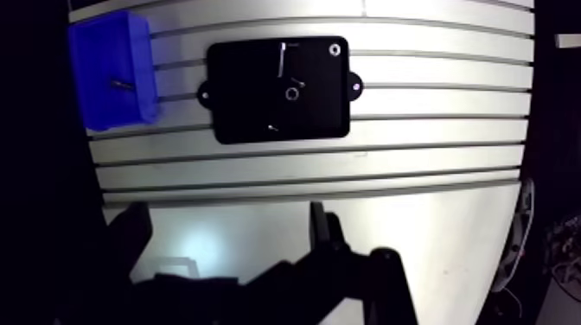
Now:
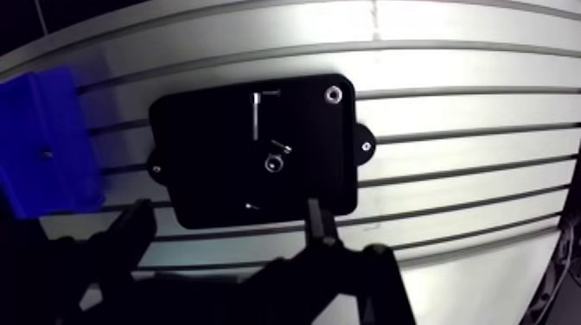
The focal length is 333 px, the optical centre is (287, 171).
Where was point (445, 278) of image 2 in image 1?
[425, 209]
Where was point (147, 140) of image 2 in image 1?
[200, 75]
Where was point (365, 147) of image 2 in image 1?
[355, 87]
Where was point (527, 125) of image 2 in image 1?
[482, 86]
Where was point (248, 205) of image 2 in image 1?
[270, 126]
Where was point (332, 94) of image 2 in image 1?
[333, 49]
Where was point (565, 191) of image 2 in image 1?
[522, 147]
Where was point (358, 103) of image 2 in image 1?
[351, 58]
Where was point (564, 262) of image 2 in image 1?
[528, 212]
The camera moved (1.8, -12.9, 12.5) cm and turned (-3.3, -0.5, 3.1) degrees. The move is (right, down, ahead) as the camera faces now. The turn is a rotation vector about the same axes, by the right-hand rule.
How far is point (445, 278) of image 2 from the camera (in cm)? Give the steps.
In image 1: (425, 209)
Lens distortion: too large to triangulate
Depth ~ 42.1 cm
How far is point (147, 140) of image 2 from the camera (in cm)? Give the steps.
In image 1: (200, 75)
Lens distortion: too large to triangulate
Depth ~ 33.5 cm
